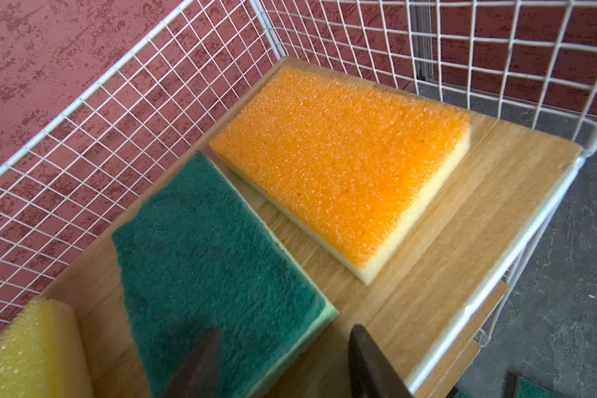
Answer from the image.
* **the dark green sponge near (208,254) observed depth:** 12.1 cm
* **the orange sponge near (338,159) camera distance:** 12.2 cm
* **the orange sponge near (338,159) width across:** 7.0 cm
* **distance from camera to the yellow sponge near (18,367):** 13.2 cm
